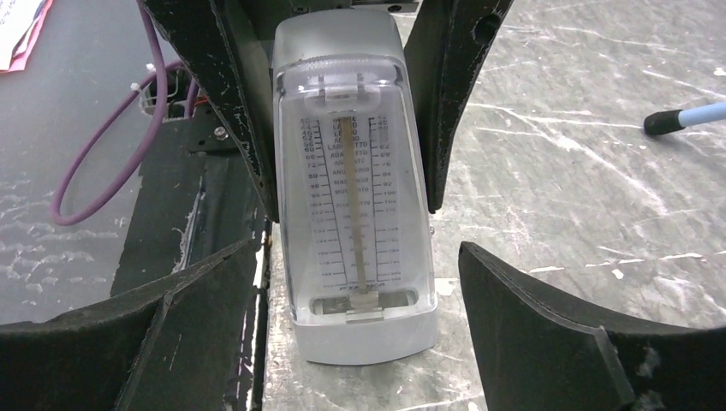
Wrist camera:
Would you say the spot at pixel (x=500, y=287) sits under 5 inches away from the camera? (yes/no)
Yes.
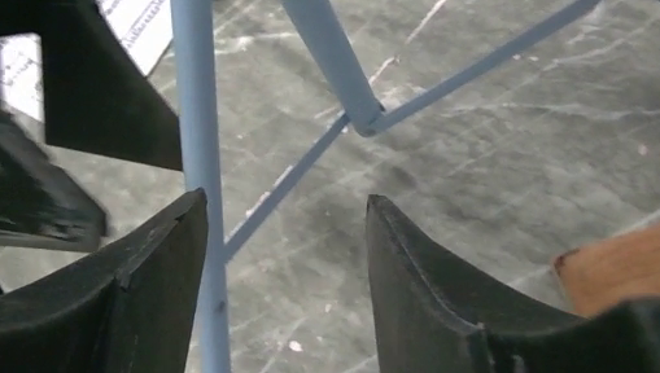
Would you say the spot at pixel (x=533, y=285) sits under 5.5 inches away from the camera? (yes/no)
No.
